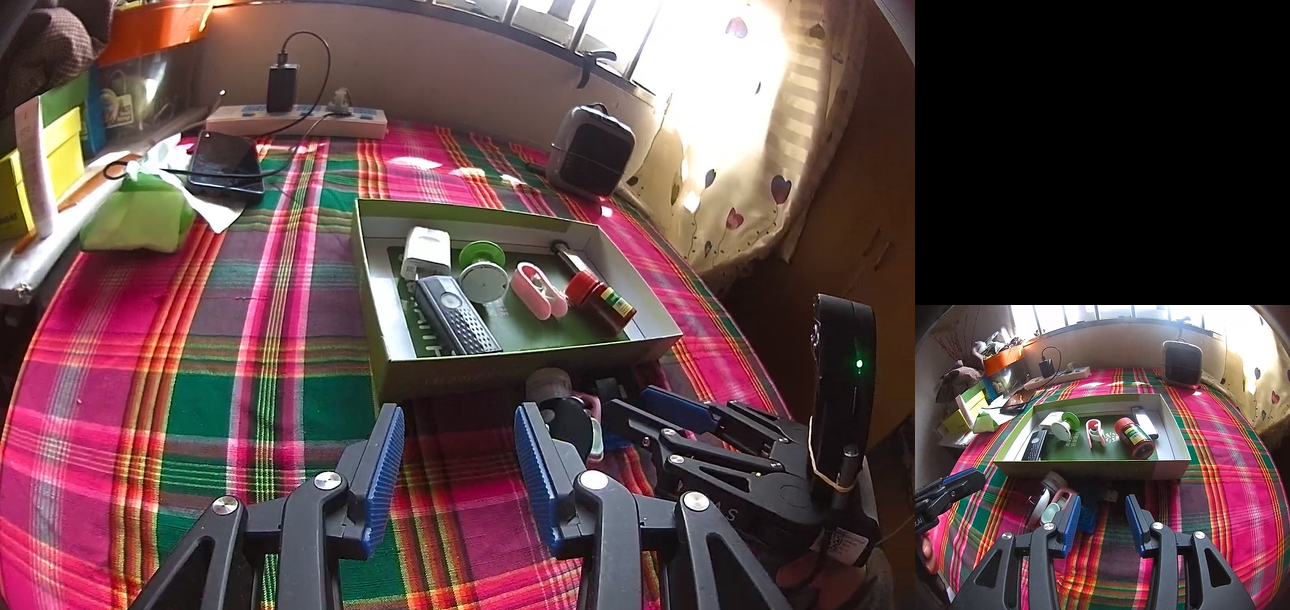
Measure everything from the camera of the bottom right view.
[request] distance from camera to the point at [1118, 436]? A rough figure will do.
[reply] The point at [1118, 436] appears at a camera distance of 21 centimeters.
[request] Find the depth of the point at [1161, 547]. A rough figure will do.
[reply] The z-distance from the camera to the point at [1161, 547] is 6 centimeters.
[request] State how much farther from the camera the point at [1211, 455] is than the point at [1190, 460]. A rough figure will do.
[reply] Behind the point at [1190, 460], at a greater camera distance, sits the point at [1211, 455], by 4 centimeters.
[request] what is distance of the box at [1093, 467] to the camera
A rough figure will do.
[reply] The camera sees the box at [1093, 467] at a depth of 14 centimeters.
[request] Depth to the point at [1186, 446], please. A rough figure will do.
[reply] The point at [1186, 446] has a depth from the camera of 13 centimeters.
